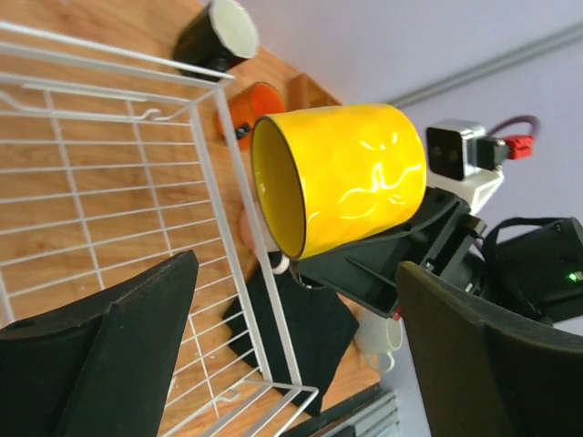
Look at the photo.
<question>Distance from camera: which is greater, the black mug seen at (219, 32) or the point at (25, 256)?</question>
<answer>The black mug seen at (219, 32)</answer>
